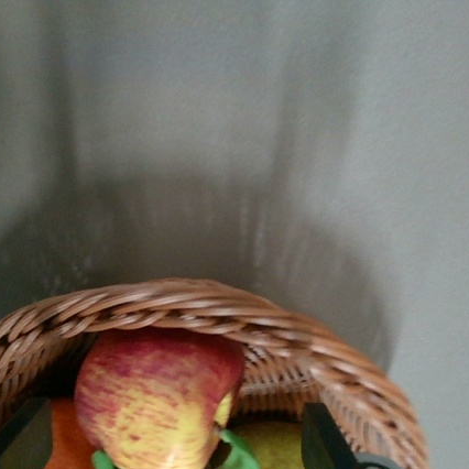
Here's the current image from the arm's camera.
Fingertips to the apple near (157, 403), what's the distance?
0.6 inches from the fingertips.
